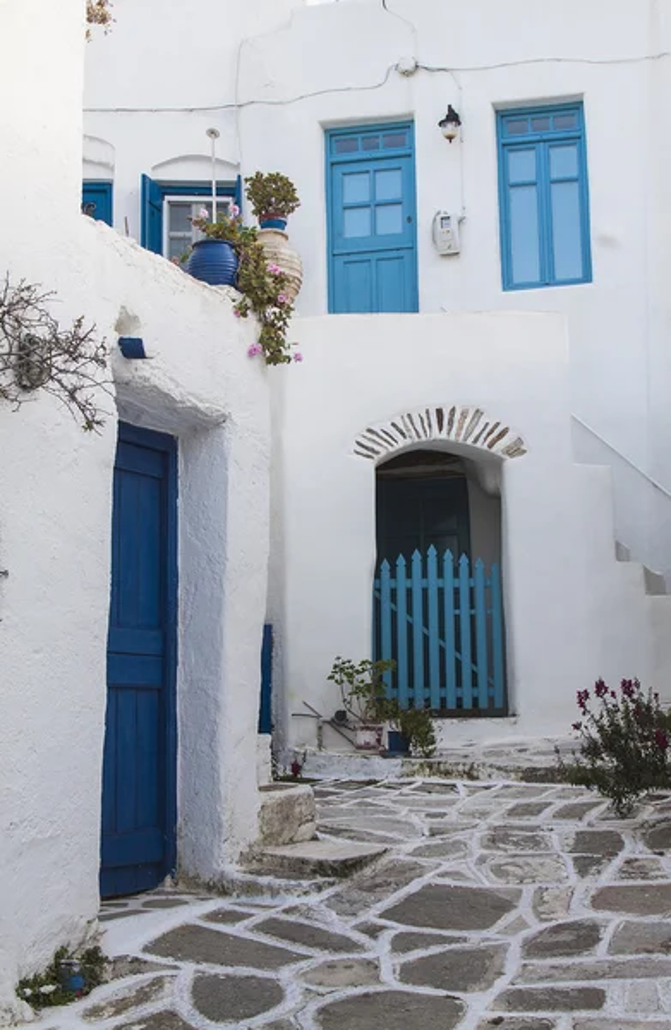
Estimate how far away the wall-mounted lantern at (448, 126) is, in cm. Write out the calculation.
Endpoints: (449, 104), (449, 143)
Actual size ≈ 37.0 cm
Size in pixels = 143 − 104 = 39 px
Focal length ≈ 1100 px
Distance from the camera = focal length × actual size ÷ size in pixels = 1100 × 37.0 ÷ 39 = 1043.6 cm
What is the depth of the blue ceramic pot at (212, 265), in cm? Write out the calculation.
Endpoints: (186, 264), (238, 263)
Actual size ≈ 25.6 cm
Size in pixels = √((238 − 186)² + (264 − 263)²) = 52 px
Distance from the camera = focal length × actual size ÷ size in pixels = 1100 × 25.6 ÷ 52 = 541.5 cm
